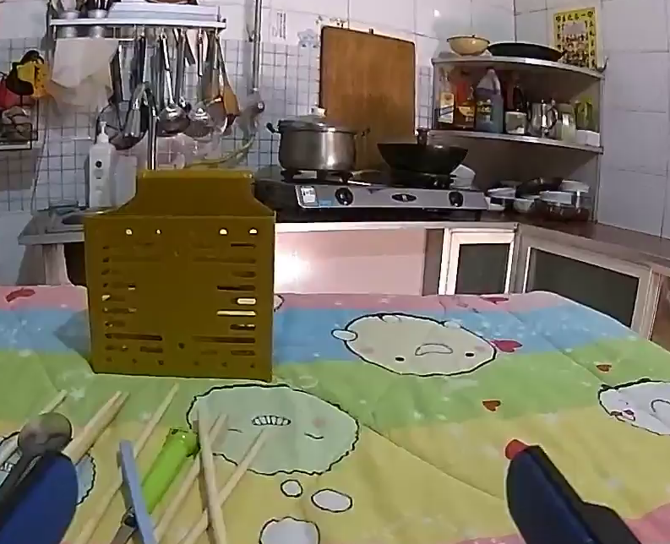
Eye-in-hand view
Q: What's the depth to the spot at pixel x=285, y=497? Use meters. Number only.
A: 0.257
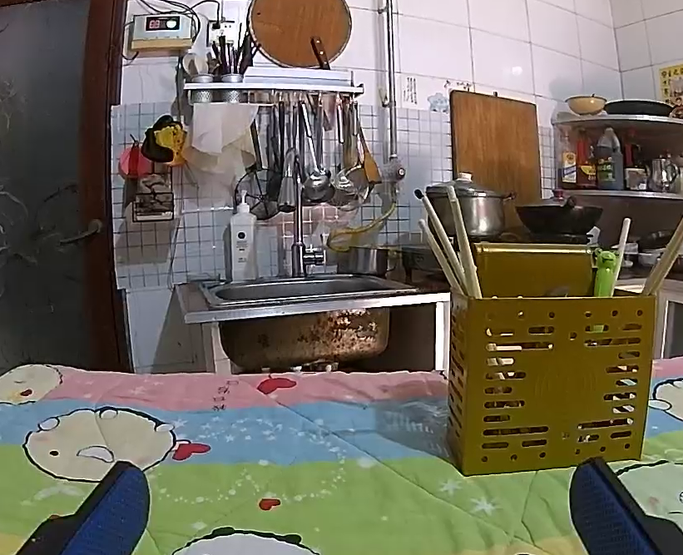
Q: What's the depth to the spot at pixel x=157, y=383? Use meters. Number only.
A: 0.539
